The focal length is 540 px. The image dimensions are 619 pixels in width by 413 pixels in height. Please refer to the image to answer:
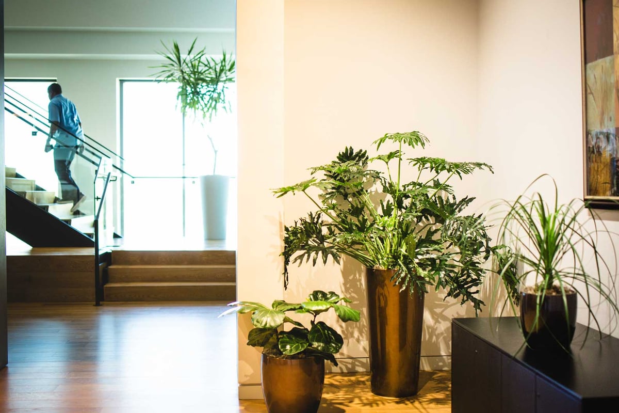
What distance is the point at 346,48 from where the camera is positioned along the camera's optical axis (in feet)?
12.0

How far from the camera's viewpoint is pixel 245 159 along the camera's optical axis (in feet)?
10.4

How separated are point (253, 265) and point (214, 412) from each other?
836mm

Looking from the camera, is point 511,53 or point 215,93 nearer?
point 511,53

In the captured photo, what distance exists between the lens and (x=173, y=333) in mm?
4629

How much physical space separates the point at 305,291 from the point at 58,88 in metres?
5.22

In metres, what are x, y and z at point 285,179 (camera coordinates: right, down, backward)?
(-0.16, -0.18, -3.61)

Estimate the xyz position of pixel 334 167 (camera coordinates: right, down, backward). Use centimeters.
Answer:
(15, -23, -317)

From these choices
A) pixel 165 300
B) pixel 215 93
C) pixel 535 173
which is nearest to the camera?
pixel 535 173

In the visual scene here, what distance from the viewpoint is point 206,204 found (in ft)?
25.8

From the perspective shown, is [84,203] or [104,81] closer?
[84,203]

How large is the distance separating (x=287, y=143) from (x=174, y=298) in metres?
3.10

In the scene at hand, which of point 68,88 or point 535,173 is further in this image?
point 68,88

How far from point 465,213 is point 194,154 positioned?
6309 millimetres

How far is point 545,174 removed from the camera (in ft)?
8.65

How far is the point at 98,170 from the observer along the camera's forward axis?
6516 mm

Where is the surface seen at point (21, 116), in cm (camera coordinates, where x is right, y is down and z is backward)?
(-356, -111, -670)

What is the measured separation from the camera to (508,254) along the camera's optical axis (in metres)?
2.86

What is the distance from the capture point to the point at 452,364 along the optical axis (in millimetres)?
2508

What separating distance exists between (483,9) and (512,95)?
0.80 m

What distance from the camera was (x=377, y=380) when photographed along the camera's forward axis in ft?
10.5

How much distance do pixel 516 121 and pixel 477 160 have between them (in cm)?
61

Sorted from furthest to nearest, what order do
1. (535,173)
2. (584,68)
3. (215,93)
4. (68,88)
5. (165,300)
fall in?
(68,88)
(215,93)
(165,300)
(535,173)
(584,68)
